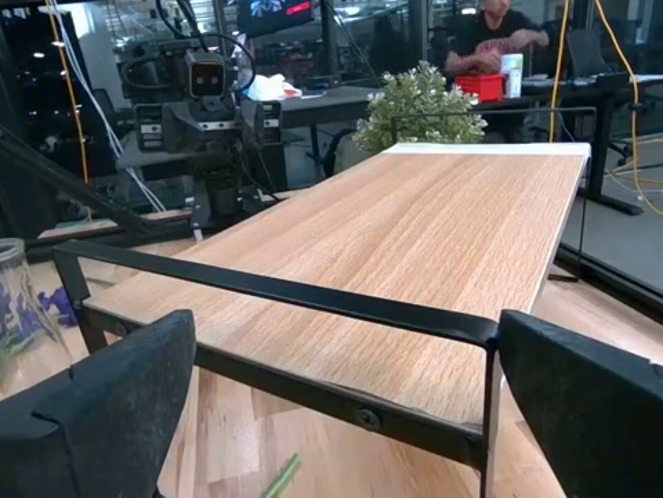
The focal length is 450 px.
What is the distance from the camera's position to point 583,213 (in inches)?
107.95

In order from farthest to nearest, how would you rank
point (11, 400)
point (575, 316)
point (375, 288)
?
point (575, 316) → point (375, 288) → point (11, 400)

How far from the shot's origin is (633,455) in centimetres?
7.0

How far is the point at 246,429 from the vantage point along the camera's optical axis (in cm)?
33.1

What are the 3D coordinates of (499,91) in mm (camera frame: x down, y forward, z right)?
(-816, 2347, 870)

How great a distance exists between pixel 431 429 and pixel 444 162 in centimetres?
33.0

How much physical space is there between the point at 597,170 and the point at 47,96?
3.715m

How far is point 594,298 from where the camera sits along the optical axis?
1.495ft

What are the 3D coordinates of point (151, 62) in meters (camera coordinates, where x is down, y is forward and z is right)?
(-0.249, 0.582, -0.241)

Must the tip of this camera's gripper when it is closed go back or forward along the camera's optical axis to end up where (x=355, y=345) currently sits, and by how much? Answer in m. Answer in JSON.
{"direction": "forward", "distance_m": 0.052}

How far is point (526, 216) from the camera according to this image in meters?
0.267

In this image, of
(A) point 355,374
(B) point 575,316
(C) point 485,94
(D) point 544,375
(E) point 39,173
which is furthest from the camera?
(C) point 485,94

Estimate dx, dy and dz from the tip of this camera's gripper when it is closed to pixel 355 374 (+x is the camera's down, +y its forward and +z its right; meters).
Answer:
(0.022, 0.036, 0.002)

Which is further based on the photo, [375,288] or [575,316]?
[575,316]

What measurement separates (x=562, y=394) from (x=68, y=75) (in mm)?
3514

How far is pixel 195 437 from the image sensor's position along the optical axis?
32.6 cm

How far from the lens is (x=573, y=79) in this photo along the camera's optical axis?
256.0 cm

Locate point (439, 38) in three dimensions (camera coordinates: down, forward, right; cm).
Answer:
(-152.3, 324.0, 78.0)

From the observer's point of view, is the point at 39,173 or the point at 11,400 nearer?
the point at 11,400

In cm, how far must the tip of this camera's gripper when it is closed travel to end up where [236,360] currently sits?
6.8

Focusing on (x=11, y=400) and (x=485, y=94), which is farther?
(x=485, y=94)

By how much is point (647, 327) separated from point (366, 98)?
94.3cm

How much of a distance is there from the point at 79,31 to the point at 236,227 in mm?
3583

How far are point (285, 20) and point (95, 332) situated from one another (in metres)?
1.225

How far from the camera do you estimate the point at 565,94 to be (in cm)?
244.3

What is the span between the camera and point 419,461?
0.957 feet

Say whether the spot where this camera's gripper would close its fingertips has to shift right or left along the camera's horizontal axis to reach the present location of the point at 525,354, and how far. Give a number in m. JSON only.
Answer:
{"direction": "right", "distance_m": 0.035}
